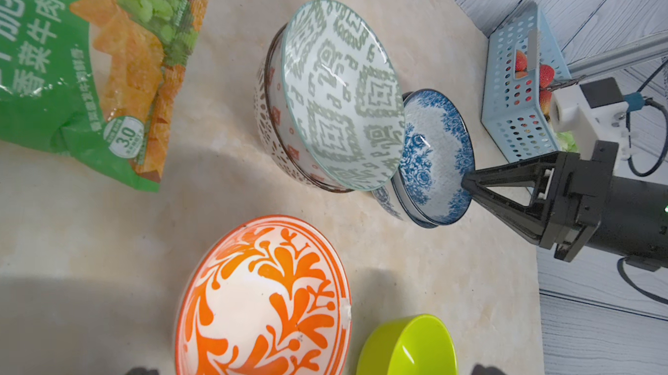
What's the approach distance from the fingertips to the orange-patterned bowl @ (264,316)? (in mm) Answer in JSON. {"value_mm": 100}
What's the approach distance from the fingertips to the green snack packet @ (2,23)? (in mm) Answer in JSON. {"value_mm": 84}
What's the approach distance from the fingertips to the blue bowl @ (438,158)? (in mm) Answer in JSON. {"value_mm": 237}
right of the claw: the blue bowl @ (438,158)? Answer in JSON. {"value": true}
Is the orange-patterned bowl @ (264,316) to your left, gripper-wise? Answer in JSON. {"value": true}
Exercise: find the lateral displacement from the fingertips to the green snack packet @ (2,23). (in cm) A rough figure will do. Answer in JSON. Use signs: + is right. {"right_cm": -12}
